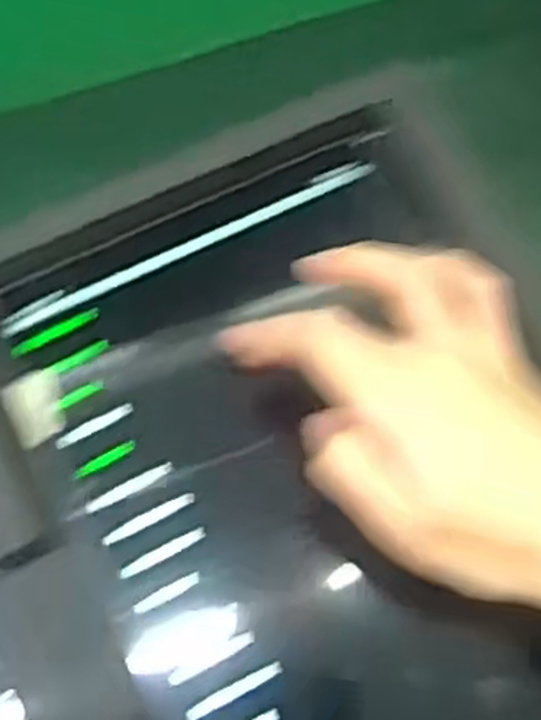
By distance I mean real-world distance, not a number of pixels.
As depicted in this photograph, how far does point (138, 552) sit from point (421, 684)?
10.8 centimetres

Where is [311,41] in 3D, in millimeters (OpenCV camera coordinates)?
(19, -153, 478)

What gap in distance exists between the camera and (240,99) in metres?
0.481

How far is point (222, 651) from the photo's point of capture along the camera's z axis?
34.1 cm

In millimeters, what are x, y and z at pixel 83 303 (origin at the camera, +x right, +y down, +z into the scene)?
(-72, -22, 383)

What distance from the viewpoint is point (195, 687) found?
33.8 cm

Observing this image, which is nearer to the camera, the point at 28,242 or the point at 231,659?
the point at 231,659

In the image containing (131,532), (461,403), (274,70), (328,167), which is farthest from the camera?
(274,70)

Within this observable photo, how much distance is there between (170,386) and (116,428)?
2.5 centimetres

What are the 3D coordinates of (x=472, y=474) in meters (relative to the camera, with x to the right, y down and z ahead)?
(0.064, 0.036, 0.313)

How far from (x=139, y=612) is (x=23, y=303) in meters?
0.123

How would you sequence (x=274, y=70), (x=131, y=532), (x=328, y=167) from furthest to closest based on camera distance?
1. (x=274, y=70)
2. (x=328, y=167)
3. (x=131, y=532)

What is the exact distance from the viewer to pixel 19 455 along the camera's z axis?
35.7cm

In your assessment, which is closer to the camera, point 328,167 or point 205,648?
point 205,648

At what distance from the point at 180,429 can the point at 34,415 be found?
0.054 metres

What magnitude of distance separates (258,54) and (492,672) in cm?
30.0

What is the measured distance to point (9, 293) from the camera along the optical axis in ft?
1.225

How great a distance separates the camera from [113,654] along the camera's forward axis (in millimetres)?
341

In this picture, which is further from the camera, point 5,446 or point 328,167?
point 328,167

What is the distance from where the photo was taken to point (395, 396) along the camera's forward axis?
1.042 feet

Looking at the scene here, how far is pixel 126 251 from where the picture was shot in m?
0.389

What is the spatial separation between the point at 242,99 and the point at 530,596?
28.4 centimetres

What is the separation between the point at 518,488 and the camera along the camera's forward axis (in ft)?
1.016
